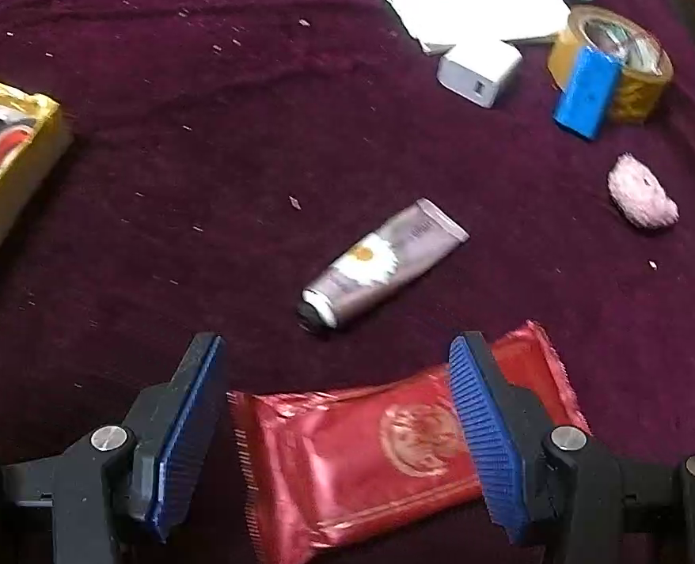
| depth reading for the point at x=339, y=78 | 0.338 metres. |
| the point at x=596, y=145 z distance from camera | 0.325 metres. |
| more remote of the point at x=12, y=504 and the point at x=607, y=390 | The point at x=607, y=390. |
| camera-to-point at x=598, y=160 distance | 0.317 metres. |
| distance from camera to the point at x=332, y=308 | 0.242 metres. |
